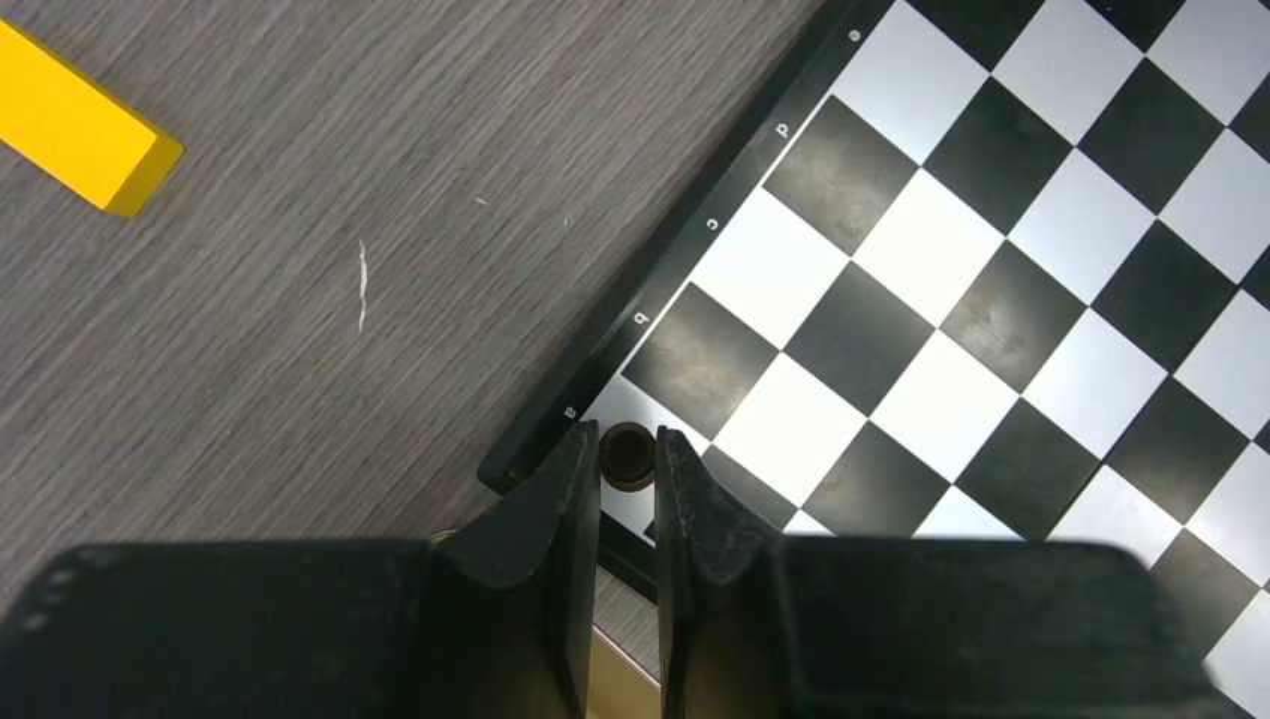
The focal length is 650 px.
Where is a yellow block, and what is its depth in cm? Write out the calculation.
Location: (83, 138)
Opposite edges: (36, 164), (93, 84)
Apparent size = sqrt((93 - 36)^2 + (164 - 84)^2) = 98 px
Real size ≈ 2.6 cm
Depth = focal length * real size / apparent size = 650 * 2.6 / 98 = 17.2 cm
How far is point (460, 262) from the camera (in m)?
0.187
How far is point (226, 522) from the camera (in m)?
0.188
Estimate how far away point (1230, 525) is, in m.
0.189
